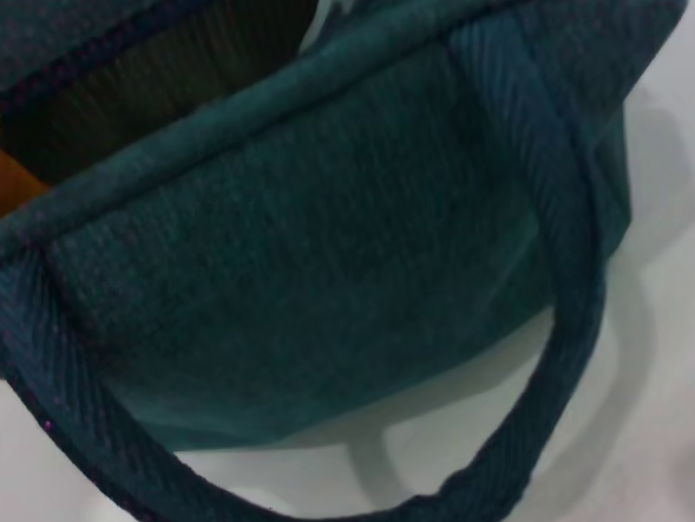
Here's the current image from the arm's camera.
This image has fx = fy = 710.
Q1. Is the spot at 607,467 or is the spot at 516,488 the farther one from the camera?
A: the spot at 516,488
B: the spot at 607,467
A1. B

Q2. What's the depth of the spot at 692,416 in this frame?
A: 22.7 cm
B: 12.9 cm
A2. A

Q3. Compute the depth of the spot at 318,191 in camera coordinates.
A: 14.3 cm
B: 39.4 cm
C: 23.7 cm
A3. A

Q4. Which object has the greater depth, the spot at 681,436 or the spot at 87,302?
A: the spot at 681,436
B: the spot at 87,302
A4. A

Q5. How far off is the spot at 457,34 from whoever took this picture?
A: 13.5 cm
B: 8.1 cm
A5. A

Q6. Distance, the spot at 318,191 to the spot at 87,302?
A: 10.5 cm
B: 2.4 cm
C: 5.0 cm
A6. C

